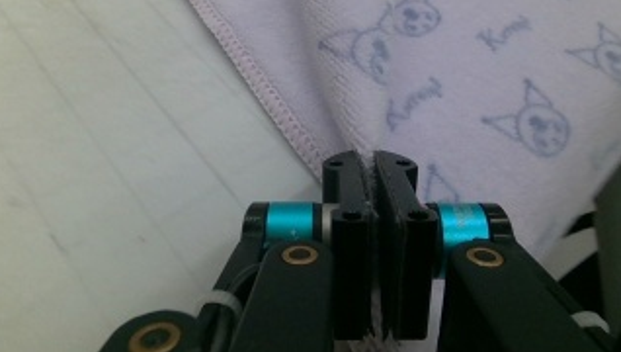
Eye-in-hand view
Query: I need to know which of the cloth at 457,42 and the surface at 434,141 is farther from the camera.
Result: the cloth at 457,42
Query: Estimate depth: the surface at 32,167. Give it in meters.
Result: 0.112 m
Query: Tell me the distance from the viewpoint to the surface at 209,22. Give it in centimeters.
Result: 14.3 cm
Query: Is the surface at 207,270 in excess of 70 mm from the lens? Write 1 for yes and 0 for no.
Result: 1
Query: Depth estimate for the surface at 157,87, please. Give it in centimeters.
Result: 12.9 cm
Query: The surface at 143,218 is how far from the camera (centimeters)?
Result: 10.8 cm
